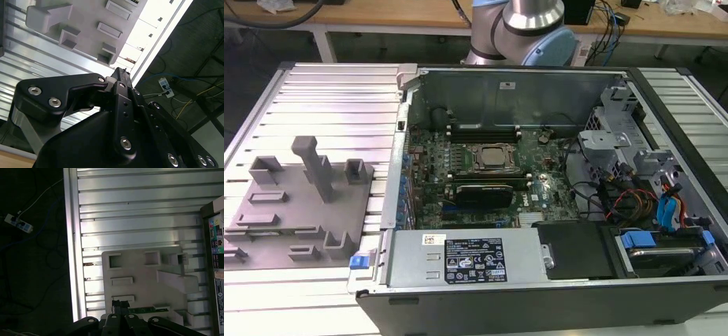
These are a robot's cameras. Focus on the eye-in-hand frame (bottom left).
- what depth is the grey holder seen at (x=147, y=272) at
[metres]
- It's roughly 0.36 m from the lens.
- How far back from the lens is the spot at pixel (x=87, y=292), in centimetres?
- It's about 37 cm away.
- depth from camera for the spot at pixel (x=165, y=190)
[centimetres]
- About 38 cm from the camera.
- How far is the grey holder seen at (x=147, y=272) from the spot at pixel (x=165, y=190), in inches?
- Around 9 in.
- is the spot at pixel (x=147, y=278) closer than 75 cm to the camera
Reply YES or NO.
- YES
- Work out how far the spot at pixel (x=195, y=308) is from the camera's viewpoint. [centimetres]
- Looks like 37 cm.
